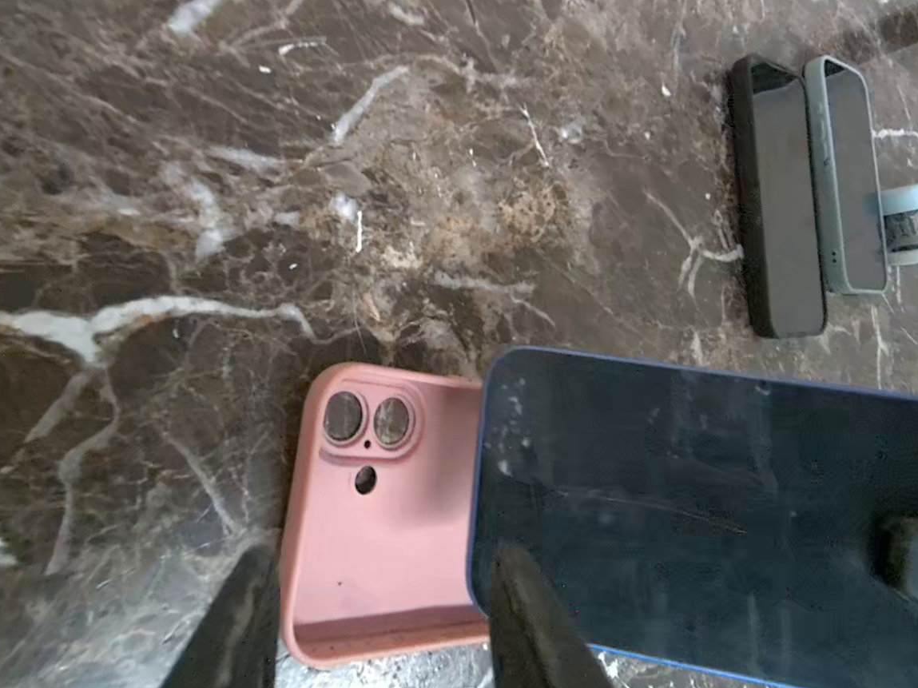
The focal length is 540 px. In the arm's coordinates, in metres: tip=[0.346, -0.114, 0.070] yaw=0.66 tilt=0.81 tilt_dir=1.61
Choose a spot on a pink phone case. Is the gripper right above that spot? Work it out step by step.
Pink phone case: pixel (375, 551)
Going straight down, the gripper lands at: (258, 509)
Offset right in the picture: about 0.037 m
Offset up in the picture: about -0.016 m
Picture right, in the arm's axes = (cos(yaw), sin(yaw)) = (cos(0.66), sin(0.66)) = (0.790, 0.613)
Picture up, in the arm's axes = (-sin(yaw), cos(yaw)) = (-0.613, 0.790)
Move = offset right * picture right + offset up * picture up = 0.037 * (0.790, 0.613) + (-0.016) * (-0.613, 0.790) = (0.039, 0.010) m
Target = tip + move = (0.346, -0.114) + (0.039, 0.010) = (0.385, -0.104) m
Distance to move = sqrt(0.039^2 + 0.010^2) = 0.040 m
Lined up (within 0.02 m)? 0.040 >= 0.02, so no
